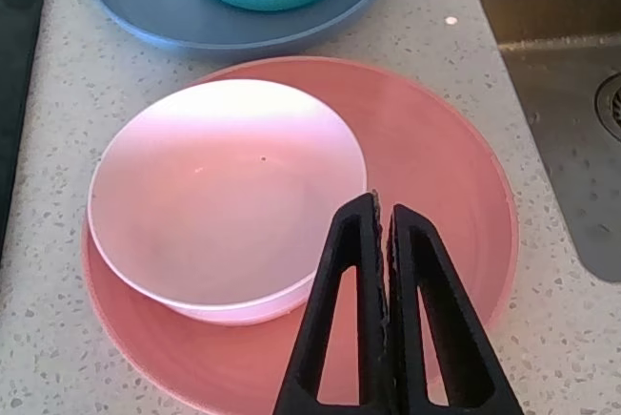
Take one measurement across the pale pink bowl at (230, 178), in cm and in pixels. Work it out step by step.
Physical size: about 12.1 cm
Edge pixels: (163, 303), (281, 85)
Size in the image = sqrt((281 - 163)^2 + (303 - 85)^2) = 248 px
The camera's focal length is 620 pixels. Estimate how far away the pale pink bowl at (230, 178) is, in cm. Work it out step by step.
Distance = focal length * physical size / size in the image = 620 * 12.1 / 248 = 30.2 cm
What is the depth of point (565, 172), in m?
0.612
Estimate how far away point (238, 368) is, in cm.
28.3
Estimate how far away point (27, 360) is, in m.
0.299
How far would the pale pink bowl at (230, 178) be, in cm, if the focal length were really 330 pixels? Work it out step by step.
Distance = focal length * physical size / size in the image = 330 * 12.1 / 248 = 16.1 cm
